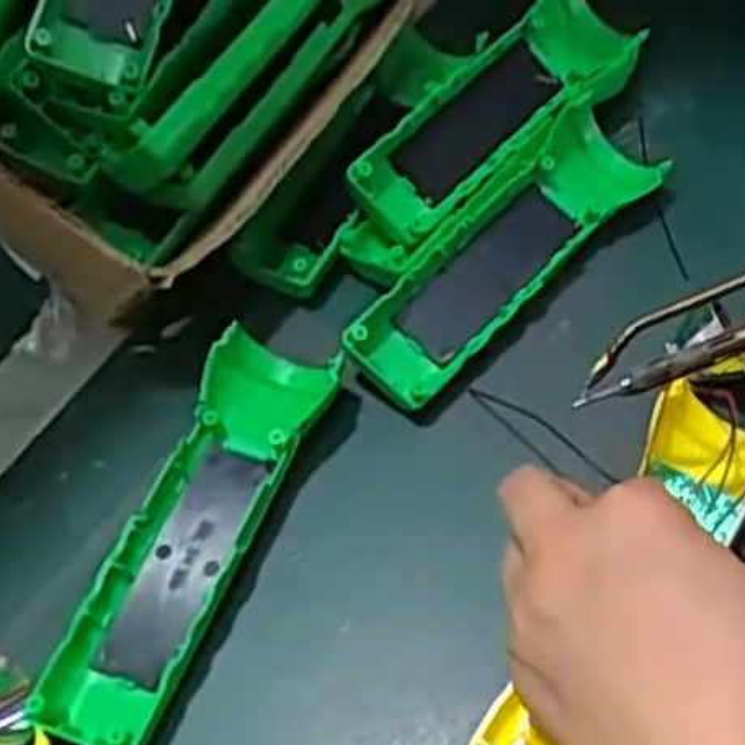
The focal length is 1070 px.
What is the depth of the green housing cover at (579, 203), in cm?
45.7
